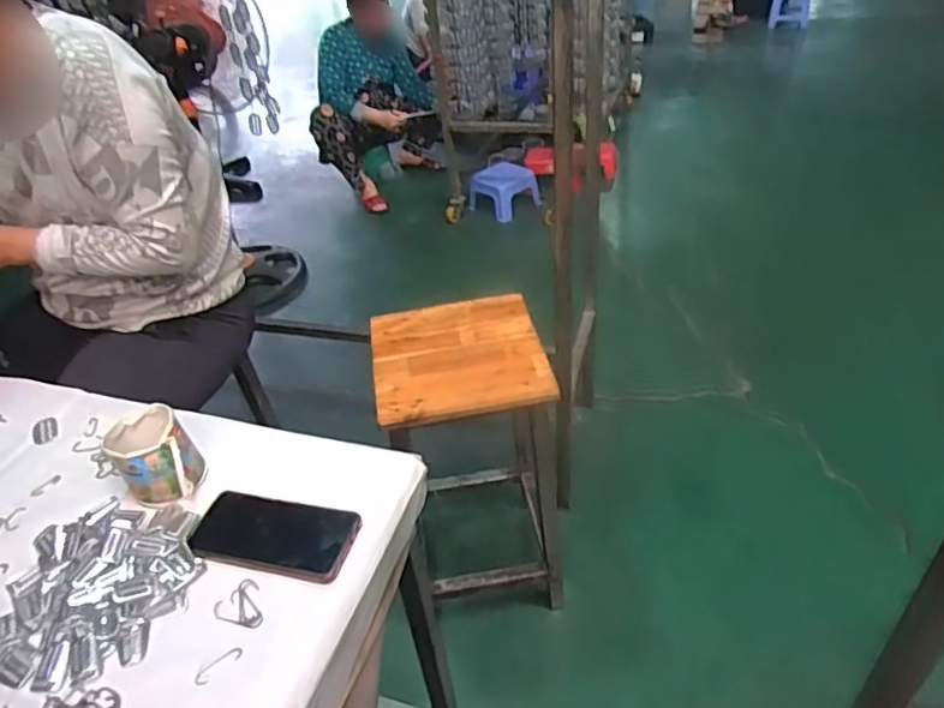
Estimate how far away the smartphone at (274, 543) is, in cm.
66.9
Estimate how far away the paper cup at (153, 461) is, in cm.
72.5
